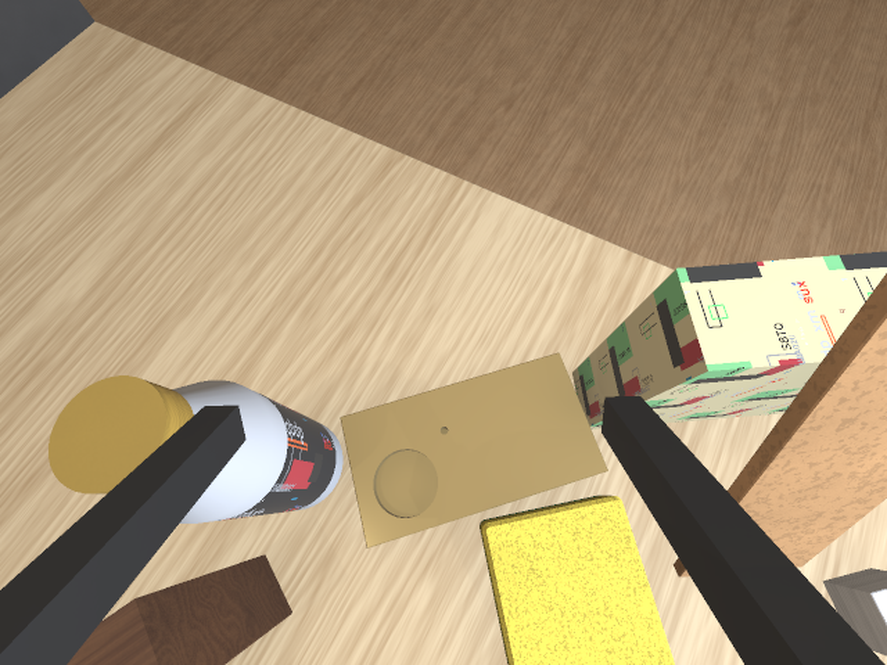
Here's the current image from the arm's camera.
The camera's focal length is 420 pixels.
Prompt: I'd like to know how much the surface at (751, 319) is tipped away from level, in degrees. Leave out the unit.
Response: 0

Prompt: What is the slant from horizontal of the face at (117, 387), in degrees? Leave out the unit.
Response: 0

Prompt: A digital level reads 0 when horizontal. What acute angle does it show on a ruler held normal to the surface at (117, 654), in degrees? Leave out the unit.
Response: 90

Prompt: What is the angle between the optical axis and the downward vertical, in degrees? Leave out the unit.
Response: 21

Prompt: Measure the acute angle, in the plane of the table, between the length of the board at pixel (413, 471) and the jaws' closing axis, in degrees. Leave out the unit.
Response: 15

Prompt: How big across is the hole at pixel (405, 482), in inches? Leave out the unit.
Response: 1.4

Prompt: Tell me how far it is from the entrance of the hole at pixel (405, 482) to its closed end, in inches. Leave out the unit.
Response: 0.3

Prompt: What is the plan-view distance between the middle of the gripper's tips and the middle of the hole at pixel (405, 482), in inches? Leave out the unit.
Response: 0.9

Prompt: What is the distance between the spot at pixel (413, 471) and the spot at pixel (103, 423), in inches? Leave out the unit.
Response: 6.0

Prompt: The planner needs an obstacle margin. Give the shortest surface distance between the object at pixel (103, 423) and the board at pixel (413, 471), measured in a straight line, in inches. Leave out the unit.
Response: 0.2

